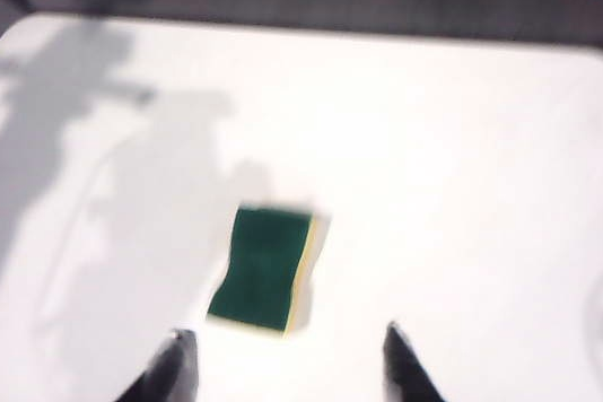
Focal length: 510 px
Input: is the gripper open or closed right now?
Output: it's open
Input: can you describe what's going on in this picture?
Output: a dark green and yellow sponge with wavy sides is lying on a white surface. the tips of two dark gripper fingers show at the bottom edge, and there are soft grey shadows over on the left.
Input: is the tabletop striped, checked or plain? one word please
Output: plain
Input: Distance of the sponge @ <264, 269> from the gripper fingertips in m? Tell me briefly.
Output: Straight-line range from the fingertips to the sponge @ <264, 269>: 0.360 meters.
